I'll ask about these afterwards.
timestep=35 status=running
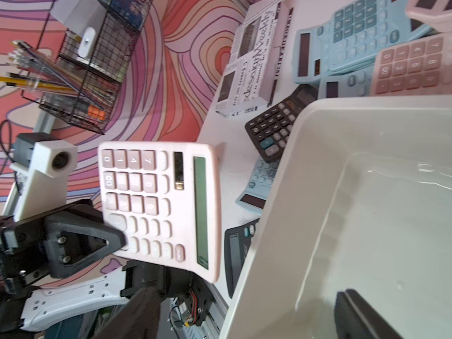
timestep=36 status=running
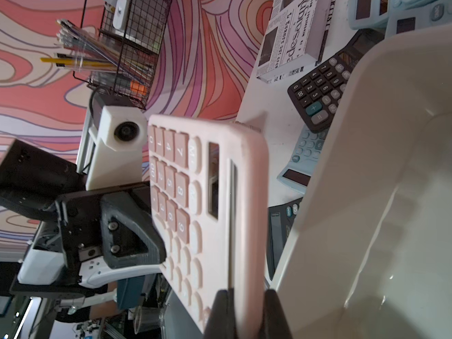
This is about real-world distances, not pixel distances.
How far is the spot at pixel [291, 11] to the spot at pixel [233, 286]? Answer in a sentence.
The Euclidean distance from the spot at pixel [291, 11] to the spot at pixel [233, 286] measures 55.7 cm.

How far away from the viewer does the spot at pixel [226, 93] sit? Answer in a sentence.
The range from the camera to the spot at pixel [226, 93] is 74.8 cm.

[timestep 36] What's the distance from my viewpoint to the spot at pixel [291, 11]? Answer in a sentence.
The estimated depth of the spot at pixel [291, 11] from the camera is 48.8 cm.

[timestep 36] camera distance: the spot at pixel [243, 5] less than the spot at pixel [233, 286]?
No

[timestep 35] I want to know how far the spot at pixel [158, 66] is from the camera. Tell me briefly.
The spot at pixel [158, 66] sits 72.1 cm from the camera.

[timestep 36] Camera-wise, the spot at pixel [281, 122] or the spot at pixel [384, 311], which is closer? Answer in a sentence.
Between the spot at pixel [281, 122] and the spot at pixel [384, 311], the one that comes first in depth is the spot at pixel [384, 311].

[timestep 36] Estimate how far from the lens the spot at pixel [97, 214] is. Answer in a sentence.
The spot at pixel [97, 214] appears at a camera distance of 23.1 cm.

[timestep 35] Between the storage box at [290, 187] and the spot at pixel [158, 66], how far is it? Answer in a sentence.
The spot at pixel [158, 66] and the storage box at [290, 187] are 62.3 cm apart.

